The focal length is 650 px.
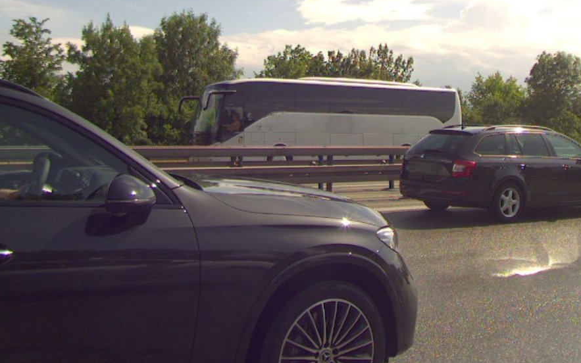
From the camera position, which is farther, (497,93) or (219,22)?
(497,93)

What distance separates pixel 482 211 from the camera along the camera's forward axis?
982 cm

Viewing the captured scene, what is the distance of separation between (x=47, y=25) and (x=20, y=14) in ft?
6.69

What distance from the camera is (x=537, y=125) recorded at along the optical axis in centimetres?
5181

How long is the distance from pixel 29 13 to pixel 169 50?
10266 mm

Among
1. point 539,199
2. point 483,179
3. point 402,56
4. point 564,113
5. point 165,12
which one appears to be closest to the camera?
point 483,179

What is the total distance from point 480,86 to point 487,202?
193 ft

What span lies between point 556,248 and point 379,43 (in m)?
39.6

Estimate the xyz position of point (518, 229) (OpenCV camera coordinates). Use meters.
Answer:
(3.11, 0.62, 8.88)

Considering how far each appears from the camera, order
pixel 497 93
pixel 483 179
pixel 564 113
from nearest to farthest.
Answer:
pixel 483 179 < pixel 564 113 < pixel 497 93

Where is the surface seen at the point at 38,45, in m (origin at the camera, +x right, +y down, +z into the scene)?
(-16.67, -8.69, 42.46)

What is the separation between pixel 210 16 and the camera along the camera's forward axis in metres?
42.0

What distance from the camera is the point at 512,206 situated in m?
11.2

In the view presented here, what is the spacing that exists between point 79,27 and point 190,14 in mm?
9193

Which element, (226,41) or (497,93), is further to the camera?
(497,93)

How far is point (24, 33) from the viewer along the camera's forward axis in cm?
4238

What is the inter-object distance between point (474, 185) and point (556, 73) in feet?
165

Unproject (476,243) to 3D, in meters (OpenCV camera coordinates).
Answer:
(2.28, 0.72, 8.01)

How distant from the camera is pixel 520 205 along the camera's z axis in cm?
1146

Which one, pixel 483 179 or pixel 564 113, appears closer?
pixel 483 179

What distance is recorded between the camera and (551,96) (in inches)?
2292

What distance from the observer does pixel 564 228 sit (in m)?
9.22

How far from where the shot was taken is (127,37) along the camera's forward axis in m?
34.6
